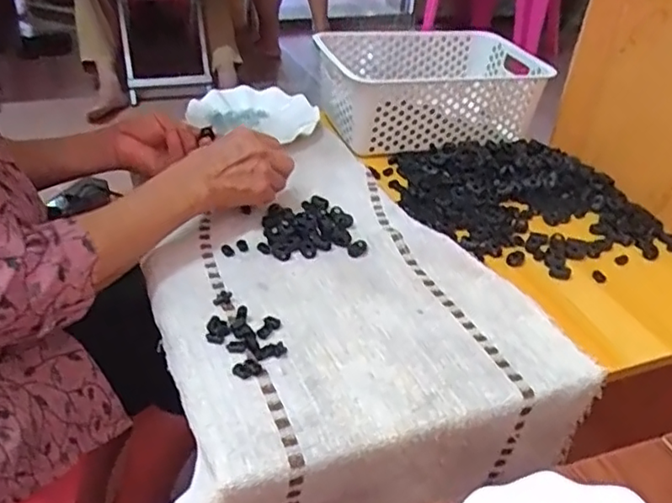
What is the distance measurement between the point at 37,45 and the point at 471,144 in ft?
5.590

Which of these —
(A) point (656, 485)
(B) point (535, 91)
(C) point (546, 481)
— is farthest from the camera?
(B) point (535, 91)

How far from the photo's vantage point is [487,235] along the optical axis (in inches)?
27.55

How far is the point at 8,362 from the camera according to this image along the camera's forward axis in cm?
56.1

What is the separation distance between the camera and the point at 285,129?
3.006 feet

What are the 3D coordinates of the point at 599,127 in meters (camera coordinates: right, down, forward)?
(0.338, -0.159, 0.800)

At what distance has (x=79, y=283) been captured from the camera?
51.3cm

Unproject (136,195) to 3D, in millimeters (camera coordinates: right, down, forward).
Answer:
(-188, -53, 586)

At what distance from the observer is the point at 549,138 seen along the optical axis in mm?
901

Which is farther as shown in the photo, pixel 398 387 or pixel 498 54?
pixel 498 54

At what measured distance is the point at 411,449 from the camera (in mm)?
483

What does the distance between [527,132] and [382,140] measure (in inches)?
8.78

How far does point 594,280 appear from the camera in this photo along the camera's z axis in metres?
0.657

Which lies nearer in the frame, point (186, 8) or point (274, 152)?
point (274, 152)

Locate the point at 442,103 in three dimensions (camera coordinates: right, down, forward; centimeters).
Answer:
(14.0, -19.5, 81.8)

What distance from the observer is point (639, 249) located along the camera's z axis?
0.705 m

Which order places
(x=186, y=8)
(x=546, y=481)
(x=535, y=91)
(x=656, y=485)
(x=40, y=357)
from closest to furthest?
(x=546, y=481) < (x=656, y=485) < (x=40, y=357) < (x=535, y=91) < (x=186, y=8)

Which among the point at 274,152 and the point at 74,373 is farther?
the point at 274,152

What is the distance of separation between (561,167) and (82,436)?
62.9 cm

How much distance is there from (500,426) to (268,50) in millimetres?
2321

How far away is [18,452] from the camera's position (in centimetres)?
55.5

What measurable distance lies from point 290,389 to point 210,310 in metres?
0.112

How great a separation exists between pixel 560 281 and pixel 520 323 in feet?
0.321
